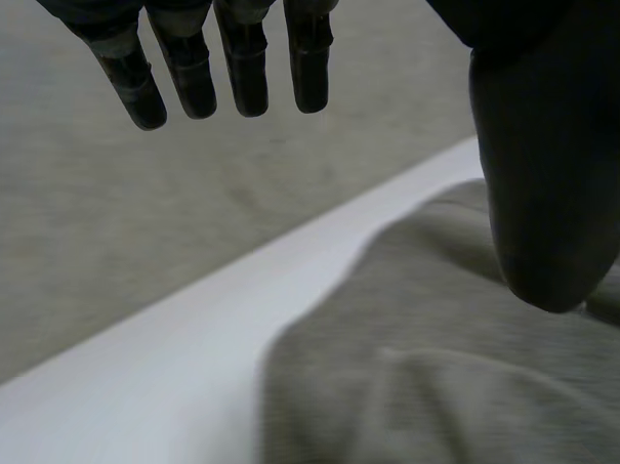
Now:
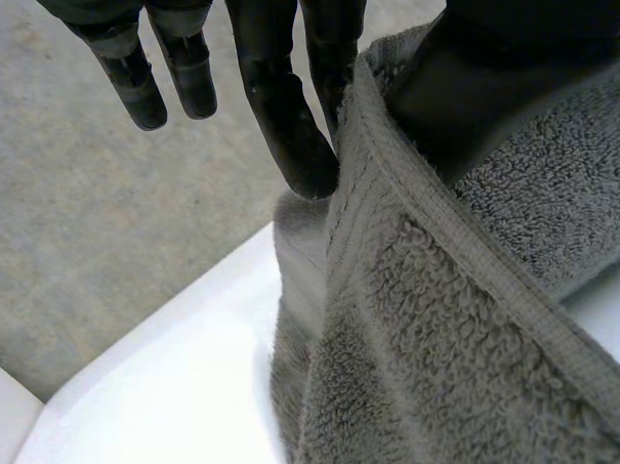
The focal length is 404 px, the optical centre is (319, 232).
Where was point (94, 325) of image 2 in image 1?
out of view
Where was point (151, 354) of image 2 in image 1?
[13, 427]
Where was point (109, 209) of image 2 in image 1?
[7, 254]
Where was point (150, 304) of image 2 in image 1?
[30, 358]
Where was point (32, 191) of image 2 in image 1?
out of view
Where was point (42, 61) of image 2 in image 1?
out of view
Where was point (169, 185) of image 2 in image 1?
[81, 240]
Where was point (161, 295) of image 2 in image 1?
[45, 350]
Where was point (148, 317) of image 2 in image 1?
[24, 372]
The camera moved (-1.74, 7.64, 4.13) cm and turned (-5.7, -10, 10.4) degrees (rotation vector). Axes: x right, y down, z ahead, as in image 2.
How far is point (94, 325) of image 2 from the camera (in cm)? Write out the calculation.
Same point in image 1: out of view, so can't triangulate
Estimated depth ≈ 60.8 cm
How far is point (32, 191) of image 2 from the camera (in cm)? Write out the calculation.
Same point in image 1: out of view, so can't triangulate
Estimated depth ≈ 55.7 cm
